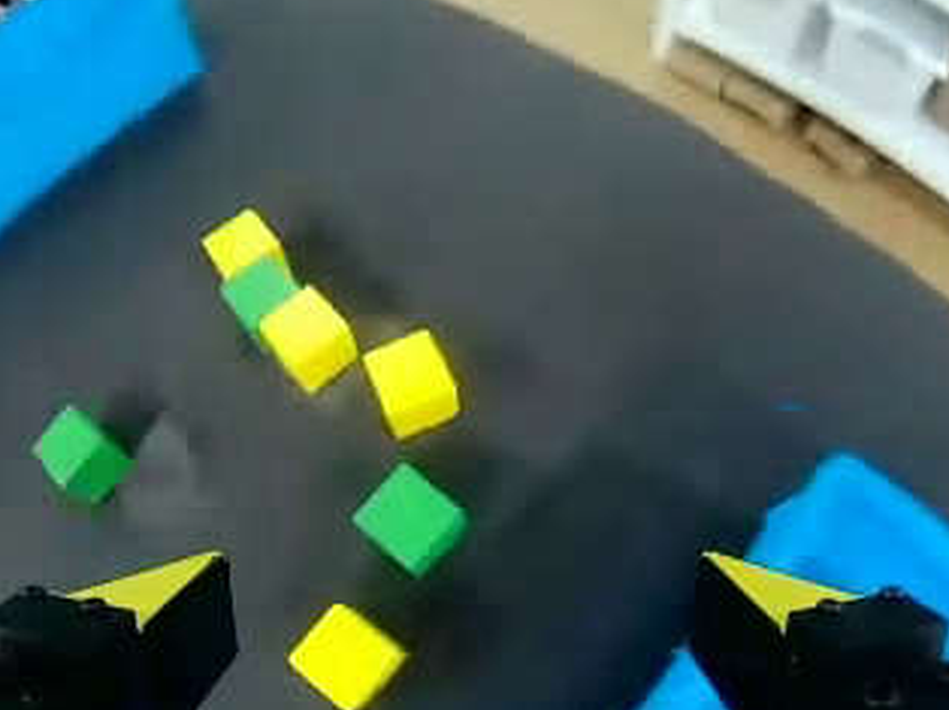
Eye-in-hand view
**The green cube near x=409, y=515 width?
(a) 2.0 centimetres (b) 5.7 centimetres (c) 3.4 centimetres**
c

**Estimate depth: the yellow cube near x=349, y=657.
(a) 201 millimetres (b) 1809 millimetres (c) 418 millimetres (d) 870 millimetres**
a

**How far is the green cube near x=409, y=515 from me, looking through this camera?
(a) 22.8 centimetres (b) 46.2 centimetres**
a

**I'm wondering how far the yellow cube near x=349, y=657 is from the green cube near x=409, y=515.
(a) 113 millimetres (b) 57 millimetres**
b

